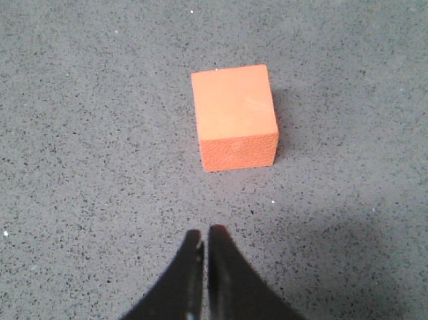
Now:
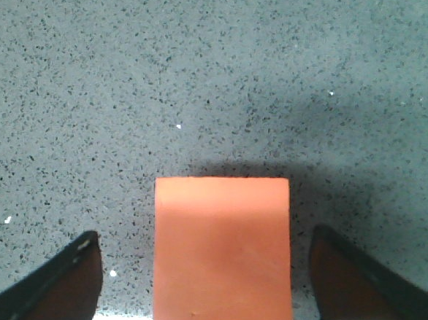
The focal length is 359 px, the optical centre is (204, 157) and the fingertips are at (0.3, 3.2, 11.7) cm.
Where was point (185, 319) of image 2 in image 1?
[217, 136]
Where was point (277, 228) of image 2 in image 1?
[263, 87]
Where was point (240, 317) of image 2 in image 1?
[248, 130]
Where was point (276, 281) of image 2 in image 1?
[265, 111]
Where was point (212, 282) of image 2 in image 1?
[230, 116]
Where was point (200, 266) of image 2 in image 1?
[222, 110]
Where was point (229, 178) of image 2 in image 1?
[233, 68]
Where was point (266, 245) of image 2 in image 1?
[258, 95]
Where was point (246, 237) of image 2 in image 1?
[246, 94]
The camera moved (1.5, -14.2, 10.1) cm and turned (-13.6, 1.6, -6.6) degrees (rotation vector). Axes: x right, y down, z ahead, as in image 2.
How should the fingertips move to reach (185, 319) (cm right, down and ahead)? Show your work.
In image 1: (217, 136)
Lens distortion: small
Without the rotation = (217, 136) rotated by (13.6, -1.6, 6.6) degrees = (215, 49)
Shift in y = 49 - 319 = -270 px
Pixels from centre = 49 - 157 = -108 px
Depth = (focal length · move down - pixels from centre · move ahead) / shift = (359 · (-14.2) - (-108) · 10.1) / (-270) = (-5097.8 - (-1090.8)) / (-270) = -4007 / (-270) = 14.8 cm
Right of the camera = (x - centre x) · depth / focal length = (185 - 204) · 14.8 / 359 = -0.8 cm
Down from the camera = (y - centre y) · depth / focal length = (319 - 157) · 14.8 / 359 = 6.7 cm
Offset = (right, down, depth) - fingertips = (-0.8, 6.7, 14.8) - (0.3, 3.2, 11.7) = (-1.1, 3.5, 3.1) cm
Would closing now pinch that exact spot? no
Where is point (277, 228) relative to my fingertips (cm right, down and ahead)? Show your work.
In image 1: (263, 87)
Lens distortion: small
Without the rotation = (263, 87) rotated by (13.6, -1.6, 6.6) degrees = (270, 1)
Shift in y = 1 - 228 = -227 px
Pixels from centre = 1 - 157 = -156 px
Depth = (focal length · move down - pixels from centre · move ahead) / shift = (359 · (-14.2) - (-156) · 10.1) / (-227) = (-5097.8 - (-1575.6)) / (-227) = -3522.2 / (-227) = 15.5 cm
Right of the camera = (x - centre x) · depth / focal length = (277 - 204) · 15.5 / 359 = 3.2 cm
Down from the camera = (y - centre y) · depth / focal length = (228 - 157) · 15.5 / 359 = 3.1 cm
Offset = (right, down, depth) - fingertips = (3.2, 3.1, 15.5) - (0.3, 3.2, 11.7) = (2.9, -0.1, 3.8) cm
Would closing now pinch that exact spot? no
